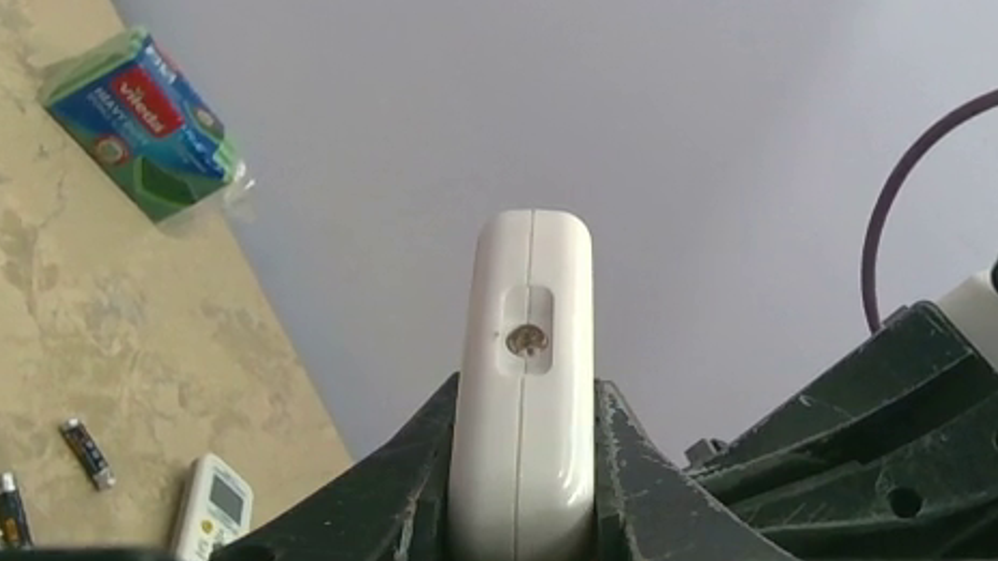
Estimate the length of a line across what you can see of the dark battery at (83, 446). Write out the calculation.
Actual size ≈ 4.3 cm
Opposite edges: (67, 420), (110, 487)
Size in the image = √((110 − 67)² + (487 − 420)²) = 80 px
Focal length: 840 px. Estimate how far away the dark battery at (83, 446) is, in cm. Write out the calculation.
Distance from the camera = focal length × actual size / size in the image = 840 × 4.3 / 80 = 45.1 cm
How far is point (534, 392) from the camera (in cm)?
10.1
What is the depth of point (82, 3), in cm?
72.3
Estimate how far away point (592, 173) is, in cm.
80.4
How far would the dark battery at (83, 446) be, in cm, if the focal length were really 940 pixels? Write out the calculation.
Distance from the camera = focal length × actual size / size in the image = 940 × 4.3 / 80 = 50.5 cm
